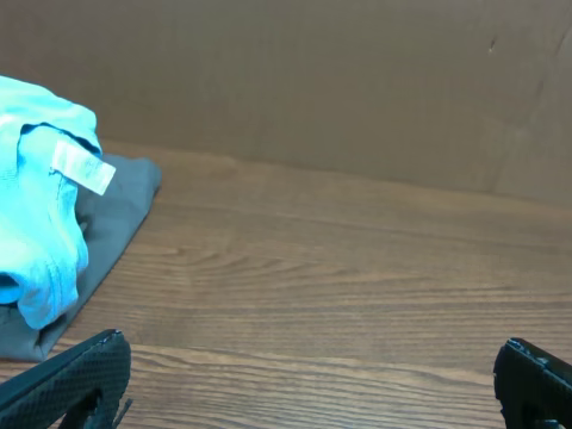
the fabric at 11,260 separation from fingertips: 0.23 meters.
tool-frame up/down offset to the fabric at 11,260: 0.05 meters down.
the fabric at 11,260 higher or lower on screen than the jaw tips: Higher.
